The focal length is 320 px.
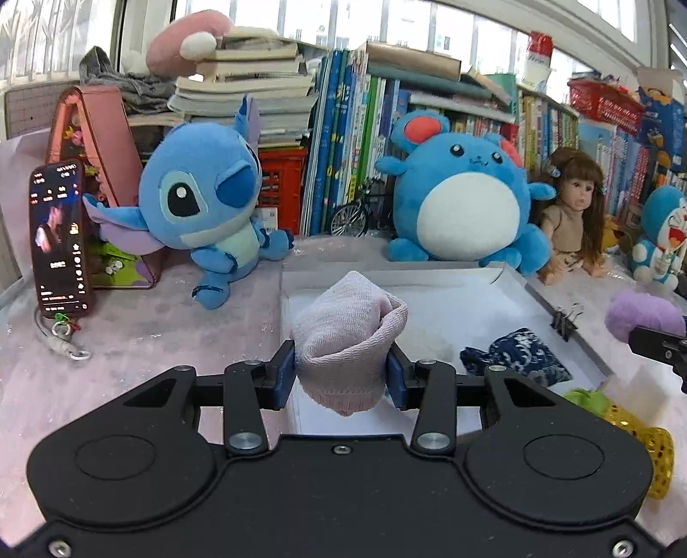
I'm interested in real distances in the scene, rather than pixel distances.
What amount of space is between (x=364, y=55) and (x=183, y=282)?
1.285 ft

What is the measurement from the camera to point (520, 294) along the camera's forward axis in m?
0.36

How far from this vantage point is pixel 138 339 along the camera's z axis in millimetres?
256

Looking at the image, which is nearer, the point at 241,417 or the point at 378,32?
the point at 241,417

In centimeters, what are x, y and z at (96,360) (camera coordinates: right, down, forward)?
(-22.4, 8.2, 22.1)

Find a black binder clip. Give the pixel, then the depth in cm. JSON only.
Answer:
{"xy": [565, 320], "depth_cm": 28.9}

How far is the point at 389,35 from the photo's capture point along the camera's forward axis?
60.7 cm

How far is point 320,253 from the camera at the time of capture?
0.44 m

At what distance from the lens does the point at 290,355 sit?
0.12 metres

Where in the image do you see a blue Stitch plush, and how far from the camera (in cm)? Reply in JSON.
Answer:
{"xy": [202, 206], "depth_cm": 26.4}

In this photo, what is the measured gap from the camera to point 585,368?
0.25m

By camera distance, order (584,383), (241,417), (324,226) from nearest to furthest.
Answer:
(241,417) < (584,383) < (324,226)

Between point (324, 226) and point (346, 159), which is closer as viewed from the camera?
point (346, 159)

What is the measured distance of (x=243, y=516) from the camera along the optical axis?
0.129ft

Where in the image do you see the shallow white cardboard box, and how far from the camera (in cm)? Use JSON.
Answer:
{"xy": [578, 339], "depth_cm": 26.9}

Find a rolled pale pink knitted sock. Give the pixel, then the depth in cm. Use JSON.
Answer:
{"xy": [349, 339], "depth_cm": 12.9}

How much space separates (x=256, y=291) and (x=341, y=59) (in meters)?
0.33

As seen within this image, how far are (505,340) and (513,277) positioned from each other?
0.523 feet

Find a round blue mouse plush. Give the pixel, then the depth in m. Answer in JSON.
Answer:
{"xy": [464, 202], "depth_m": 0.377}

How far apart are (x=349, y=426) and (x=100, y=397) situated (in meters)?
0.20

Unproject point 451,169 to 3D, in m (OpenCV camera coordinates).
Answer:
(0.141, -0.129, 0.379)

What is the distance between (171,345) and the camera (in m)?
0.26
